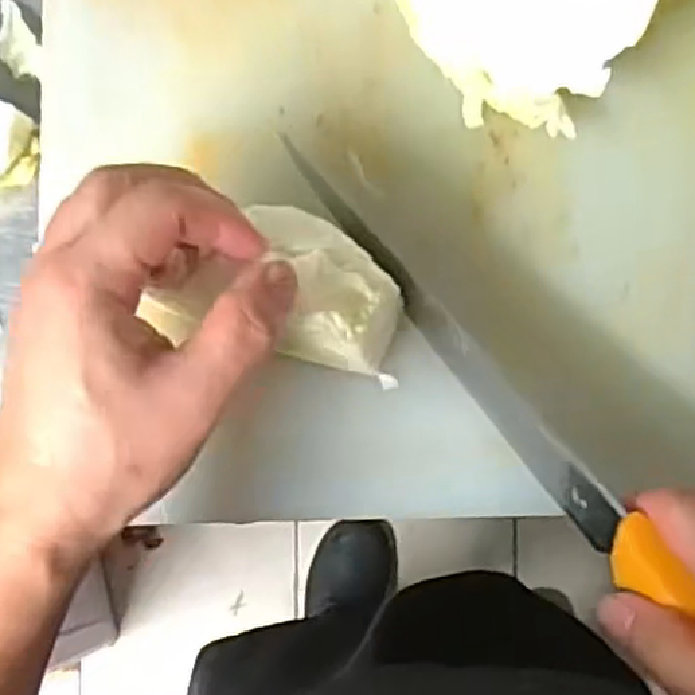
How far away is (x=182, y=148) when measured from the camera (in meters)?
0.437

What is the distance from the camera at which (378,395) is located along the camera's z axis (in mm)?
415

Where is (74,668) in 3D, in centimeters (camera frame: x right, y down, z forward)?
(-38.0, 44.9, 127.2)

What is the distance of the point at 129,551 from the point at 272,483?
3.137 ft

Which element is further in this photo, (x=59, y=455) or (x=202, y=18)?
(x=202, y=18)

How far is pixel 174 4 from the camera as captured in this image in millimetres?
452

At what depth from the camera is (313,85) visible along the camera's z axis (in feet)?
1.448

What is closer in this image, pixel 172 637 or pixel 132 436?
pixel 132 436

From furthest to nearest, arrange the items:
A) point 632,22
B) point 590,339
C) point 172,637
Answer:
point 172,637 > point 590,339 > point 632,22

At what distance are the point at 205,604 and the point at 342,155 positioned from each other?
1.011 metres

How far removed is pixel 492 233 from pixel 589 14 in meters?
0.097

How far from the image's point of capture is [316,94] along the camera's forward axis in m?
0.441

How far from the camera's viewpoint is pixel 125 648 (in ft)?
4.253

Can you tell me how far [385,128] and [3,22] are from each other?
20.7 cm

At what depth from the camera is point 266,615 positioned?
1.305m

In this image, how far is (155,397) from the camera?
30.7 centimetres

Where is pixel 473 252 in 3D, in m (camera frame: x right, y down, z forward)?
(0.057, -0.042, 0.419)

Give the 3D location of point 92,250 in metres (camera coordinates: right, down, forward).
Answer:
(-0.084, -0.031, 0.315)

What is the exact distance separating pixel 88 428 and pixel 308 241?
0.386 ft

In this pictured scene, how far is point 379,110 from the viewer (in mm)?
436

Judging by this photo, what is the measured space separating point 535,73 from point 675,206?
88 millimetres

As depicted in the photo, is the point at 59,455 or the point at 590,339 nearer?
the point at 59,455

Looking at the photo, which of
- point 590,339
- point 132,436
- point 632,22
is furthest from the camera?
point 590,339
